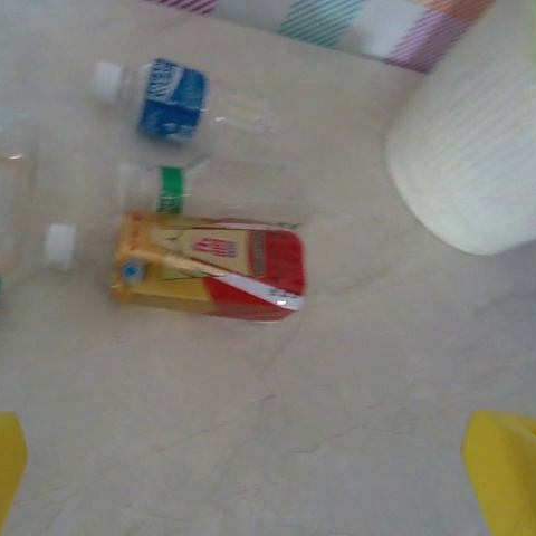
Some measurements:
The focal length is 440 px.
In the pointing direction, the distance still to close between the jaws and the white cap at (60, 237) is 19.7 cm.
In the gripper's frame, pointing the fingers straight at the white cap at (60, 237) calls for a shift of 11.6 cm left and 3.4 cm down.
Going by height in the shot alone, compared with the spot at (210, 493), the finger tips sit higher.
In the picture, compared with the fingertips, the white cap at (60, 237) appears higher.
